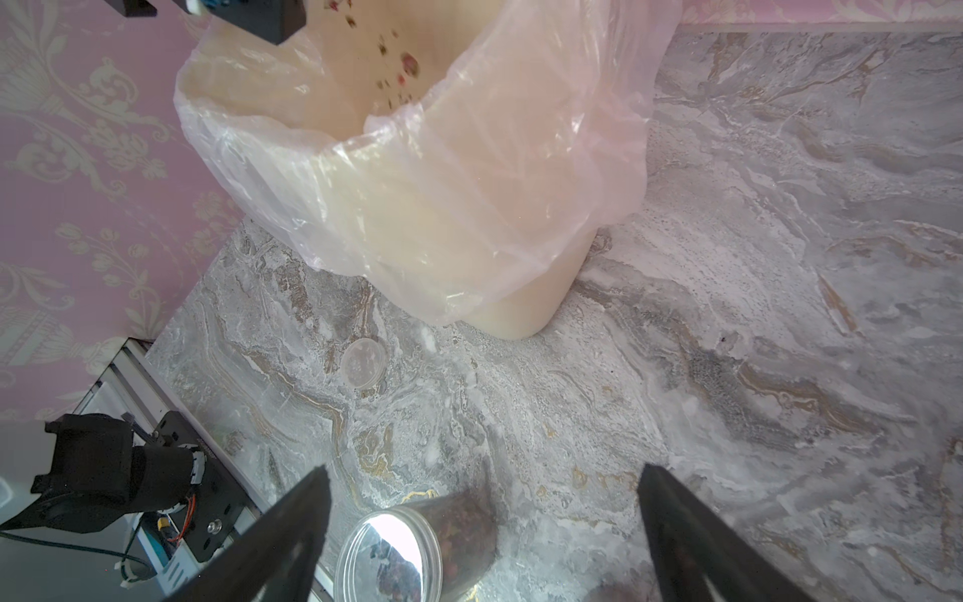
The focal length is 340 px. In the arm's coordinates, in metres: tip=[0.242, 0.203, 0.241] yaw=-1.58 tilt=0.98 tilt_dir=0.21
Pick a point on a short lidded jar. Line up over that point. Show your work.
Short lidded jar: at (417, 547)
Spot straight below the gripper: (566, 486)
Gap right in the picture ≈ -0.077 m
Gap up in the picture ≈ -0.030 m
Picture right, in the arm's axes = (cos(yaw), sin(yaw)) = (cos(-1.58), sin(-1.58)) = (-0.009, -1.000)
Picture up, in the arm's axes = (-sin(yaw), cos(yaw)) = (1.000, -0.009)
Move = gap right × picture right + gap up × picture up = -0.077 × (-0.009, -1.000) + (-0.030) × (1.000, -0.009) = (-0.029, 0.077) m
Target = tip + move = (0.242, 0.203) + (-0.029, 0.077) = (0.213, 0.280) m
Length of the move = √((-0.029)² + 0.077²) = 0.082 m
Already lined up (within 0.02 m)? 0.082 ≥ 0.02, so no
